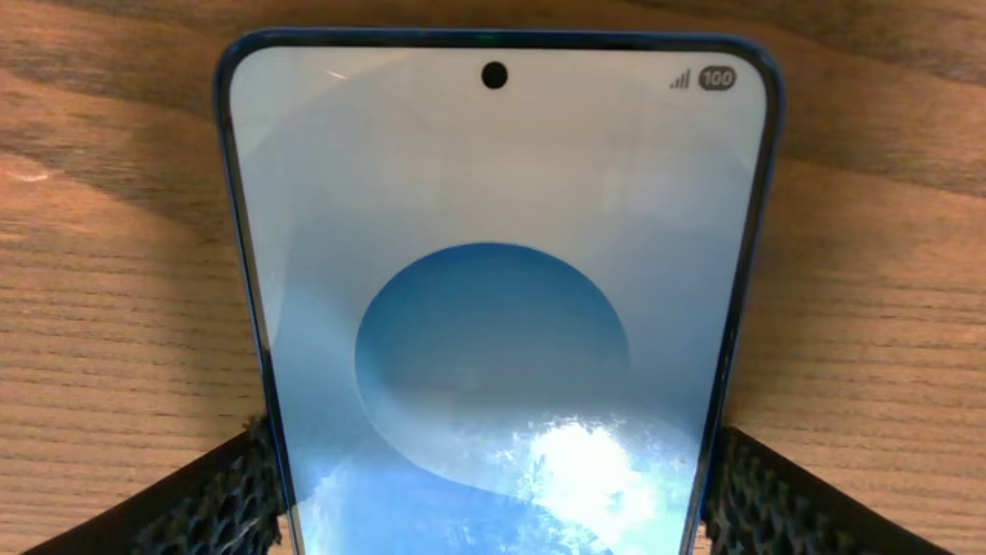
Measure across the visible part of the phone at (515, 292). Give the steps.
True size ≈ 7.6 cm
Opposite edges: (248, 292), (744, 292)
Apparent size = 744 - 248 = 496 px
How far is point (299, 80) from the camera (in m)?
0.066
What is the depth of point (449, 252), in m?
0.073
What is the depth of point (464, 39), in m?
0.064
